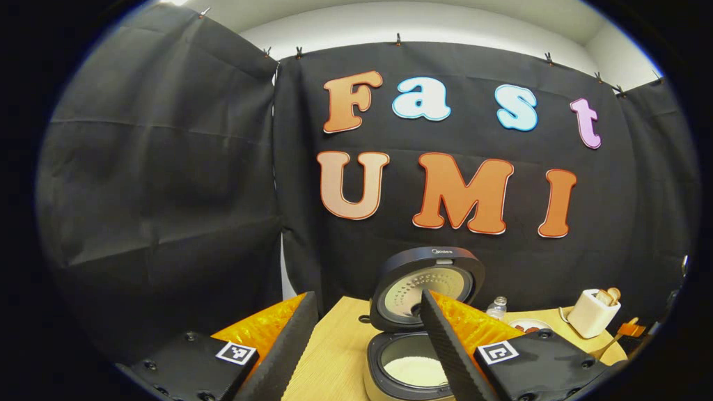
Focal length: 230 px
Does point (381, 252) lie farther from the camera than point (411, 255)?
Yes.
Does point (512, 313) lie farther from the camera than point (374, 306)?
Yes.
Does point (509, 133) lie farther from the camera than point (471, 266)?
Yes.
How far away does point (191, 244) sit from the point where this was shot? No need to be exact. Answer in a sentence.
From the look of it, point (191, 244) is 58 cm from the camera.
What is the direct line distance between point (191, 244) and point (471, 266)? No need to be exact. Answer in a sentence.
Point (191, 244) and point (471, 266) sit about 80 cm from each other.
